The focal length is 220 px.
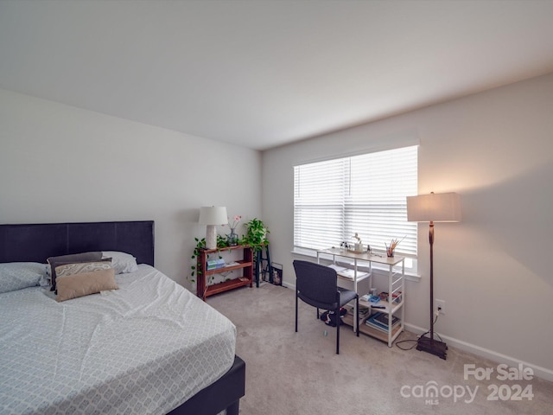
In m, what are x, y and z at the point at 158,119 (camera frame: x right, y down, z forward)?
(-1.54, -1.14, 2.87)

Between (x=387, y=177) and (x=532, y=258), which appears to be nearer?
(x=532, y=258)

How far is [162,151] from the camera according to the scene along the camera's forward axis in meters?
3.16

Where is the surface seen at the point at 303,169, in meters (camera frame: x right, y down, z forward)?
(0.46, -0.64, 3.75)

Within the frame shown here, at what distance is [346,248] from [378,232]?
0.46m

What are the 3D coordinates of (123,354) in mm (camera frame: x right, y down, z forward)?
(-784, 757, 1130)

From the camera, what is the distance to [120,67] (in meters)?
1.81

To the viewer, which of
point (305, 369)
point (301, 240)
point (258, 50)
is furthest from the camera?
point (301, 240)

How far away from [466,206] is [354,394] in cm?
200

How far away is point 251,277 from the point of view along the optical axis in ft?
12.6

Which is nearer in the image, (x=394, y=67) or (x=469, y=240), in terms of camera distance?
(x=394, y=67)

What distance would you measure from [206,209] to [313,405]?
2.54 meters

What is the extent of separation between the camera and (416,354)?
213 cm

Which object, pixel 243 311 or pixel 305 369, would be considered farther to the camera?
pixel 243 311

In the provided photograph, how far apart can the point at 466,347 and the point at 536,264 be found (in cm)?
100

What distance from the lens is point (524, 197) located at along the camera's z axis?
1914 millimetres

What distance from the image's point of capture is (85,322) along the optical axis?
1.43 metres

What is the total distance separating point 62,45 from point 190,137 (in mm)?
1861

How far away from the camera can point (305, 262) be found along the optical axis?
2303mm

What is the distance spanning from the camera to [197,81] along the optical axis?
200cm

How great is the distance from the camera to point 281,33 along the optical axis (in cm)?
144

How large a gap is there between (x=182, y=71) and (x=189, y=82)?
6.2 inches

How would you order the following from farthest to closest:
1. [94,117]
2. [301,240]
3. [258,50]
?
1. [301,240]
2. [94,117]
3. [258,50]
